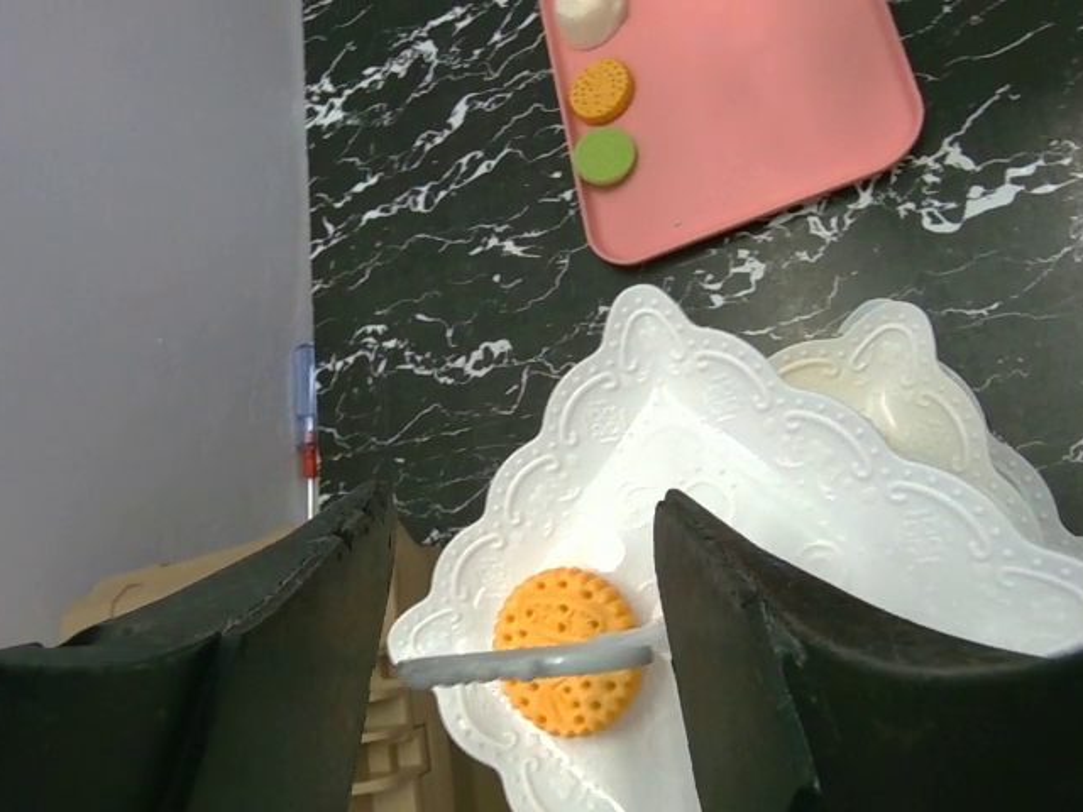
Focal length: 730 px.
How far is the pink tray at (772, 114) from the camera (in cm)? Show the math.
Actual span ≈ 23.0 cm
Opposite edges: (567, 136), (909, 66)
Apparent span = sqrt((909 - 567)^2 + (136 - 66)^2) = 349 px
Depth = focal length * actual span / apparent span = 730 * 23.0 / 349 = 48.1 cm
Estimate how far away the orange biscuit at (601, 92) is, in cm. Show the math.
Actual span ≈ 4.8 cm
Opposite edges: (578, 116), (627, 67)
Apparent span = sqrt((627 - 578)^2 + (116 - 67)^2) = 69 px
Depth = focal length * actual span / apparent span = 730 * 4.8 / 69 = 50.8 cm
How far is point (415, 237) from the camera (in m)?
0.618
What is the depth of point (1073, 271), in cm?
38.6
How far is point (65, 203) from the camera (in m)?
0.518
